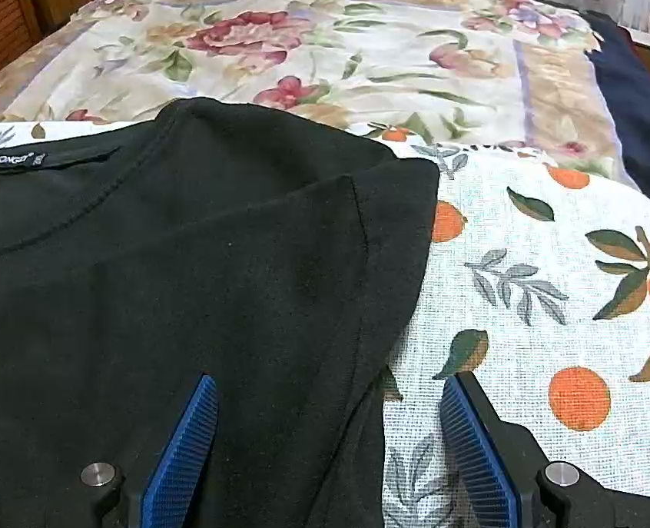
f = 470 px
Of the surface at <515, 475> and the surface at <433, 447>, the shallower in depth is the surface at <515, 475>.
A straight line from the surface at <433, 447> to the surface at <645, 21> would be 197.7 cm long.
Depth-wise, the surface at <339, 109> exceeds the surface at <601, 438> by 52.6 cm.
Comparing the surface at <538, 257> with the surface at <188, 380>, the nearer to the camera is the surface at <188, 380>.
